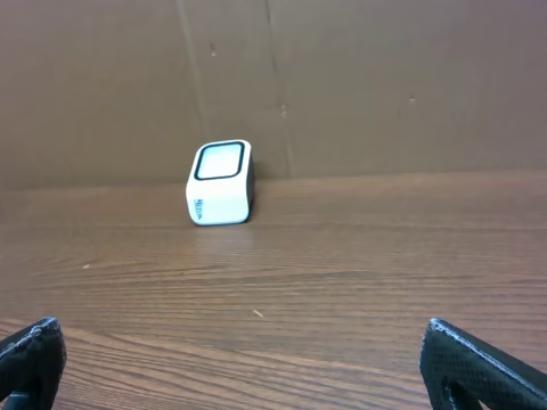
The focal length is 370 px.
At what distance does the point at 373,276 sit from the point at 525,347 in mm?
135

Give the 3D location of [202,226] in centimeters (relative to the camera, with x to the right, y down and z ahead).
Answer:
(-10.6, 3.1, 53.9)

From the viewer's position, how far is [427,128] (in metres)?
0.567

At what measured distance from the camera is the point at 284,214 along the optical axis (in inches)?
21.17

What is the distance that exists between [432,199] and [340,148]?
167 mm

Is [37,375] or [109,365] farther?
[109,365]

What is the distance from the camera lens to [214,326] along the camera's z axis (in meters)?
0.355

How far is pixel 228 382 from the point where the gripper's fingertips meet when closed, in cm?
23.3

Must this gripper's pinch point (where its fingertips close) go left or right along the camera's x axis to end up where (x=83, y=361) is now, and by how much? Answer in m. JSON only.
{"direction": "left", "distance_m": 0.170}

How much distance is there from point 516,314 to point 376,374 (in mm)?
134

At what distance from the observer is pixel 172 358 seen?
1.068 feet

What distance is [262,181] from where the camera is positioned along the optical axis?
0.659m

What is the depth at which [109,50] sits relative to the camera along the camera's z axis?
24.93 inches

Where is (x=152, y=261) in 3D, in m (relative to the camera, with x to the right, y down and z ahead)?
(-0.160, 0.074, 0.474)

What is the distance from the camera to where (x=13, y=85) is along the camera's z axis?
0.726 m

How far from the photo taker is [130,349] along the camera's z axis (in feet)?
1.119

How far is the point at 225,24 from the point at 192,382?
50.2 centimetres

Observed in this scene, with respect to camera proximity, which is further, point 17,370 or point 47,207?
point 47,207

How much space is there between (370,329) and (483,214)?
23.9cm

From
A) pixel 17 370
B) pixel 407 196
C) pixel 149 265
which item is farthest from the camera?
pixel 407 196

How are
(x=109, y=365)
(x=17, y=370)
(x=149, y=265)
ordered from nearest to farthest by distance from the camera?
(x=17, y=370)
(x=109, y=365)
(x=149, y=265)

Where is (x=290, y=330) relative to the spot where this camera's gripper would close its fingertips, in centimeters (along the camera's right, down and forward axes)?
(2.3, 8.0, 24.5)

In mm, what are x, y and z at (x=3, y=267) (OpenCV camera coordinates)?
(-400, 92, 511)

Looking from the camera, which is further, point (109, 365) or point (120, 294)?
point (120, 294)

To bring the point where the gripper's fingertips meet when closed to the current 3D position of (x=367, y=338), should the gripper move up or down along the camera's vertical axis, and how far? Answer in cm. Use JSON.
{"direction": "down", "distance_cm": 7.9}

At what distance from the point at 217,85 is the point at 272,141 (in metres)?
0.133

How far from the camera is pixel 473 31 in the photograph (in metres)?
0.498
